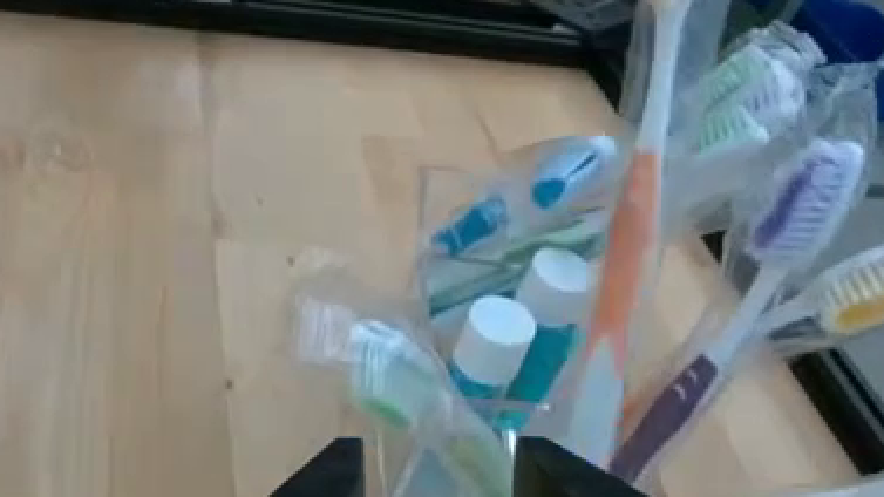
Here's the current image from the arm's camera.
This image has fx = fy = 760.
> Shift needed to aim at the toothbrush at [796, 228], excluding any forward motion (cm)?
right: 9.6, up: 1.6
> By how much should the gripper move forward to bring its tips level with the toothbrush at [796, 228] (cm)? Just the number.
8.8
